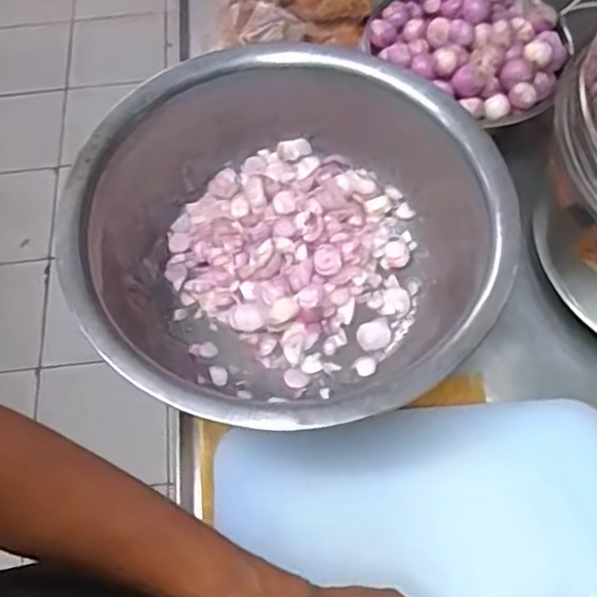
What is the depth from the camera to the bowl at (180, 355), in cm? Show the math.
Edges: (55, 237), (521, 237)
Real span parallel to the image plane ≈ 43.2 cm
Span in the image = 521 - 55 = 466 px
Focal length ≈ 650 px
Distance from the camera = focal length × real span / span in the image = 650 × 43.2 / 466 = 60.3 cm
